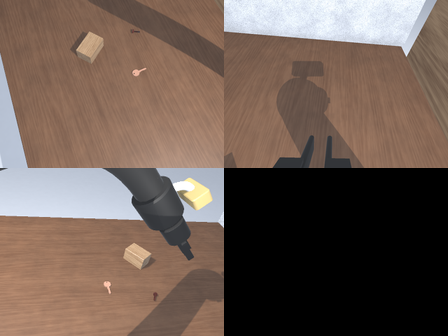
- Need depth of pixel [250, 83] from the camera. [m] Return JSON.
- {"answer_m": 0.406}
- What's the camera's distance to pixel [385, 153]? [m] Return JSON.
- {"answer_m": 0.311}
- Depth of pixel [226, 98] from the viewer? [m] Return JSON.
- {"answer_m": 0.369}
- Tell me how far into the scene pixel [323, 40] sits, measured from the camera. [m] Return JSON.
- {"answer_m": 0.577}
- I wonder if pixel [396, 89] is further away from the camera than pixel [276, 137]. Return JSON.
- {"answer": true}
